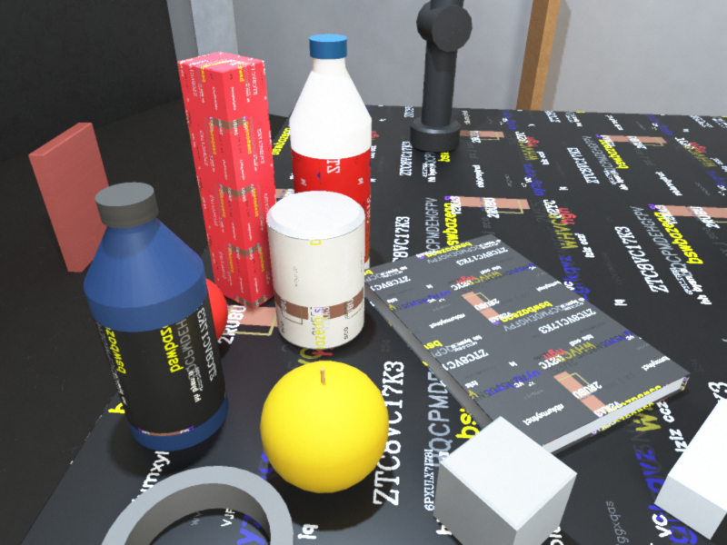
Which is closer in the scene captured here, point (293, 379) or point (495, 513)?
point (495, 513)

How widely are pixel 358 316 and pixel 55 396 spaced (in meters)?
1.49

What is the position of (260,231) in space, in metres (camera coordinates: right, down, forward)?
(-0.087, -0.035, 0.467)

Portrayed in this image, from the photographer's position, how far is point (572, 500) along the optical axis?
1.112ft

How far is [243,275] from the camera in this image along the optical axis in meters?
0.48

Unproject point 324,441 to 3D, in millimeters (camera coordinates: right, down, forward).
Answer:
(-21, 92, 302)

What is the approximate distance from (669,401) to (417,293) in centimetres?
20.8

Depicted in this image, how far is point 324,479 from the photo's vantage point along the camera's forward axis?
1.011 feet

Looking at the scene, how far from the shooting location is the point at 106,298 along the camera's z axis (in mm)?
303

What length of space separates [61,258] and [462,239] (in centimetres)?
209.6

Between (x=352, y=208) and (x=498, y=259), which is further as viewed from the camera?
(x=498, y=259)

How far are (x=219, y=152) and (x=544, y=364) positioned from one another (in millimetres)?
292

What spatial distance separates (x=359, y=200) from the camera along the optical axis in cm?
48.7

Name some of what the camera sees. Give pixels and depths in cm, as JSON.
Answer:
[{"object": "bottle", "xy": [155, 323], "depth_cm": 31.2}, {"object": "box", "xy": [233, 169], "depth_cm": 42.1}, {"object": "book", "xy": [519, 342], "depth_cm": 43.3}, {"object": "can", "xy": [318, 268], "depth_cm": 40.3}]

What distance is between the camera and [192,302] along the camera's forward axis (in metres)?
0.32

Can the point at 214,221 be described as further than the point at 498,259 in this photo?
No

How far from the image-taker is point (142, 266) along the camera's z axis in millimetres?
303

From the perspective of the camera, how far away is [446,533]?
320 millimetres
